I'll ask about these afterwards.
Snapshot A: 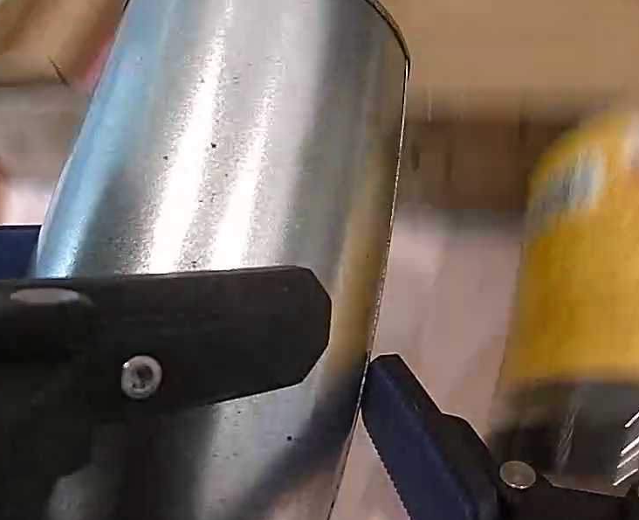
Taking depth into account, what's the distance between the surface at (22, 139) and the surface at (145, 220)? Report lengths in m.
0.247
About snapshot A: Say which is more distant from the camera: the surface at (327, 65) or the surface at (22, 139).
surface at (22, 139)
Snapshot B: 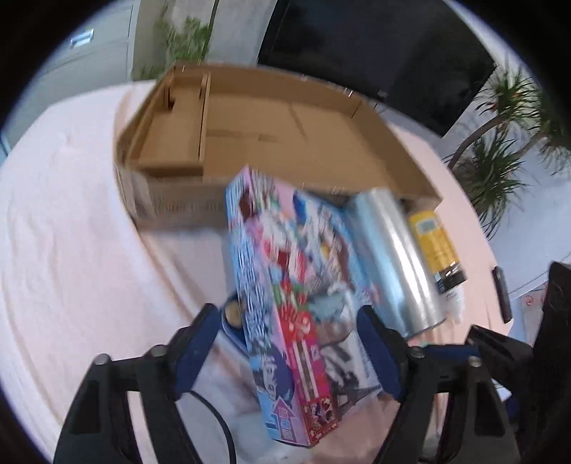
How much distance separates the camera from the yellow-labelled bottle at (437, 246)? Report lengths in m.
0.230
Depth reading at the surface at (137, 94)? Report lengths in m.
0.343
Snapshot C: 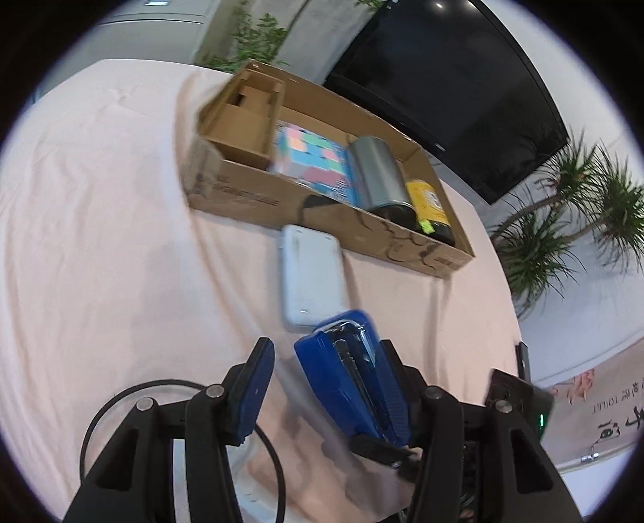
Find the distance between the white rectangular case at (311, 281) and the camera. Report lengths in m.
0.241
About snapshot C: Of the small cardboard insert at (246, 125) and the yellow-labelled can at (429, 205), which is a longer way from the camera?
yellow-labelled can
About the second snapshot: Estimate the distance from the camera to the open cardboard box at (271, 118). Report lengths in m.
0.374
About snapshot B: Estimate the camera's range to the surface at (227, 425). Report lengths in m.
0.153
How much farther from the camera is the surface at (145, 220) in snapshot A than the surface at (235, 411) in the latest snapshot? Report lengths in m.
0.025
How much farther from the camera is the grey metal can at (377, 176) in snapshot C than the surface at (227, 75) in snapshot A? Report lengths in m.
0.203
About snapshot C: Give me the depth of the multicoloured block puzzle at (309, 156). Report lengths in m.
0.209
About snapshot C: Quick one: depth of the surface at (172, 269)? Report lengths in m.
0.190
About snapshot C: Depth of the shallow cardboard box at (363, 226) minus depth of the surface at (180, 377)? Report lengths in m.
0.115
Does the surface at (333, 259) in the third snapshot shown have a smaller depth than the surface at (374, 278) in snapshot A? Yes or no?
No.
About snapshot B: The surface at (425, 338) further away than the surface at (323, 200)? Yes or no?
Yes.
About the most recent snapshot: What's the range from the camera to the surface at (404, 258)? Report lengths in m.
0.338
